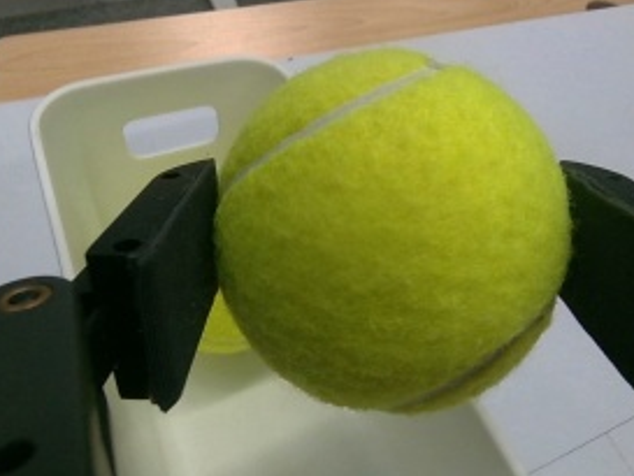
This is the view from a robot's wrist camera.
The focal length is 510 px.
Q1. 0.1 m wide hole, the ball at (395, 228) pass or not
Reply YES or NO.
A1. YES

Q2. Camera distance of the bin at (80, 135)?
A2. about 0.203 m

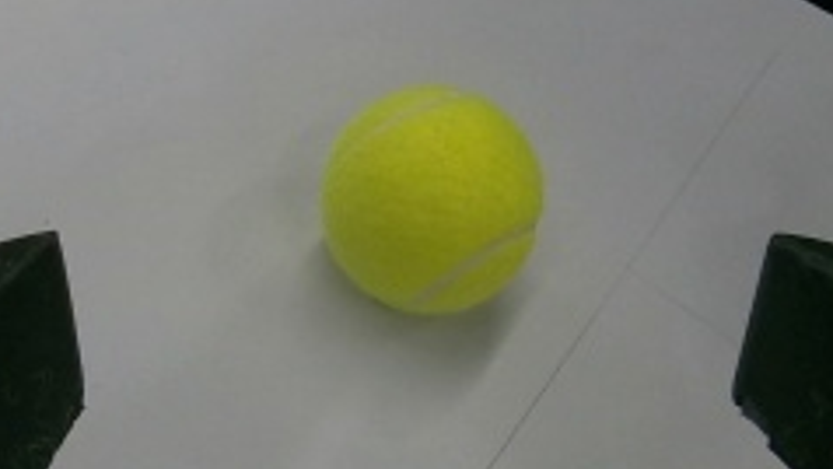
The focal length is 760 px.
Q3. Camera distance of the ball at (432, 194)?
A3. about 0.199 m

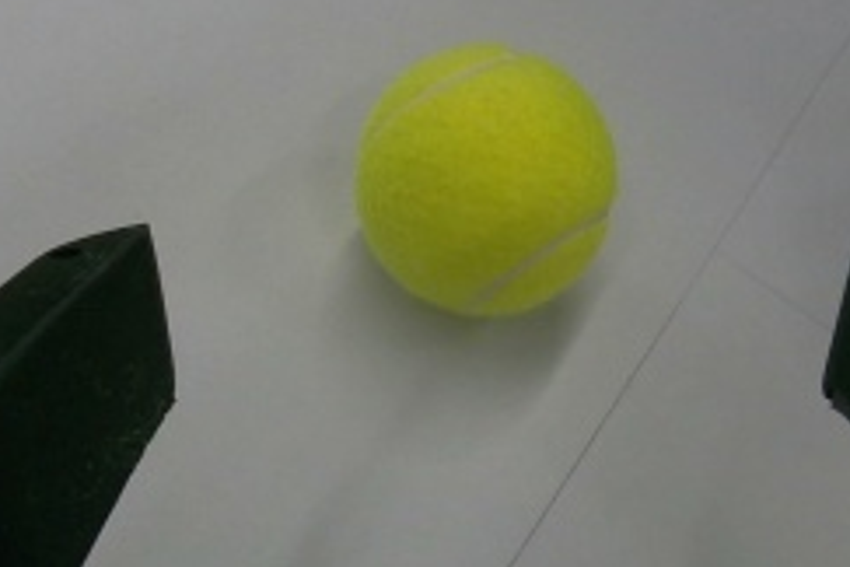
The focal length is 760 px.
Q4. Camera distance of the ball at (491, 180)?
A4. about 0.163 m

